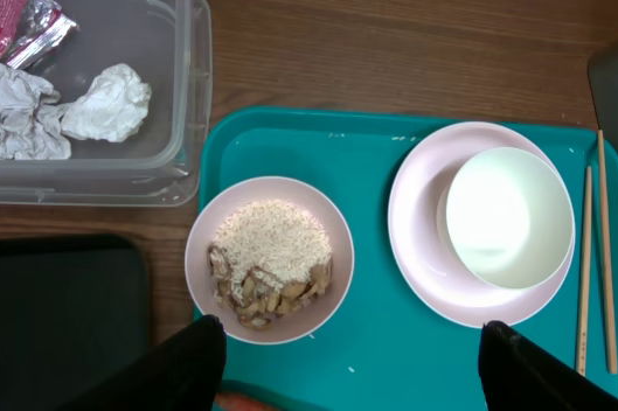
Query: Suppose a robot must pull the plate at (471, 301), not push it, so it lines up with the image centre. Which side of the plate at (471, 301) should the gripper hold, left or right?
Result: Left
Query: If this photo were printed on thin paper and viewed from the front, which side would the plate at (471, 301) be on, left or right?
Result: Right
